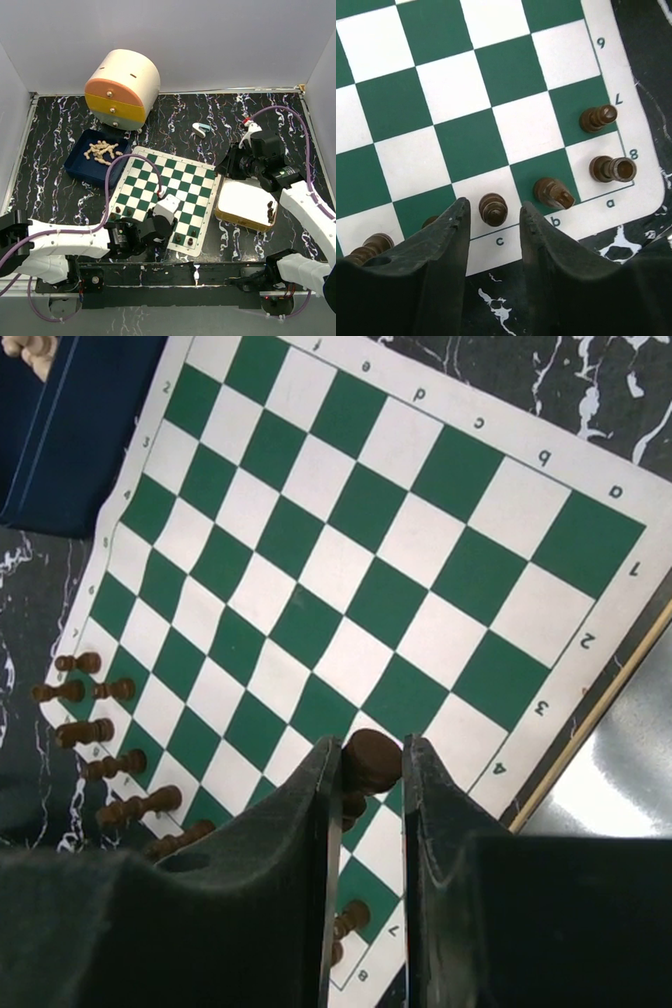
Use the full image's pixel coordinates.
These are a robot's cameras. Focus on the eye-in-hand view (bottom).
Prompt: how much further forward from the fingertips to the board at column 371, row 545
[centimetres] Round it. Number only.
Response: 18

